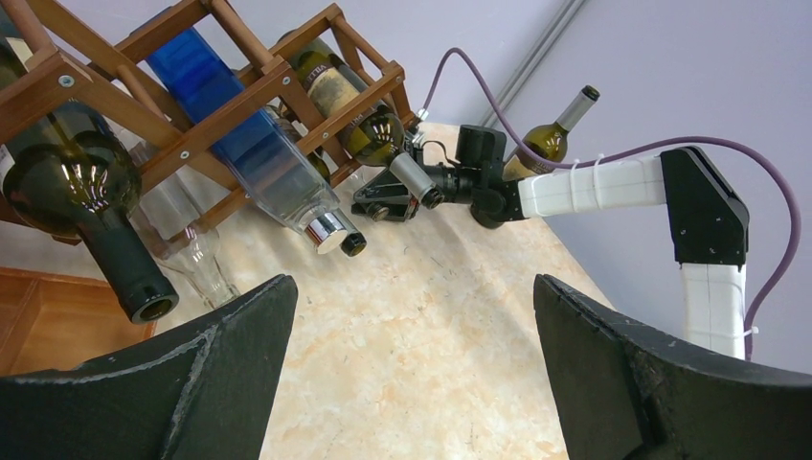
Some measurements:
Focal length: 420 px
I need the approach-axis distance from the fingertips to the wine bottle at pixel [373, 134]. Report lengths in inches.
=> Approx. 12.5 inches.
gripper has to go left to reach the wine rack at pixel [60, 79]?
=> Yep.
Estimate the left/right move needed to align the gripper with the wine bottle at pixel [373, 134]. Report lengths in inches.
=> I'd say 1.8 inches to the left.
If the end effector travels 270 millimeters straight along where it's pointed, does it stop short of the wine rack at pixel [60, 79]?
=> Nope.
